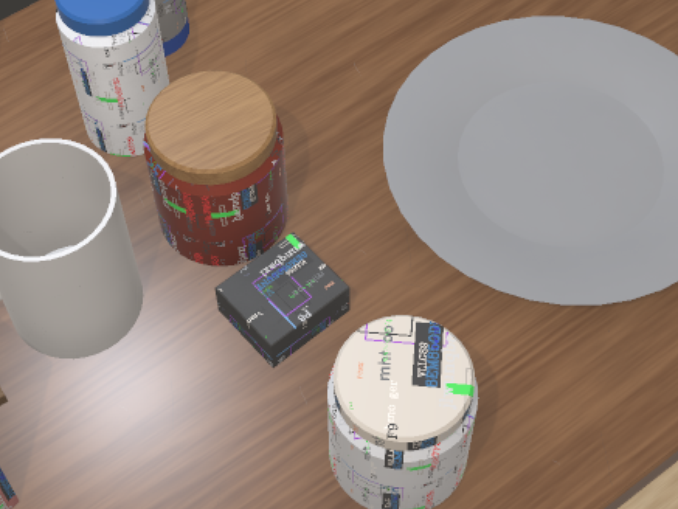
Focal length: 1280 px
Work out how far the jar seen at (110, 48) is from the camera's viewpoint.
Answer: Approx. 78.0 cm
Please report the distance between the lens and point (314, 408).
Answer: Approx. 77.6 cm
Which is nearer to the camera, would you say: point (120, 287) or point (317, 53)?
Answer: Point (120, 287)
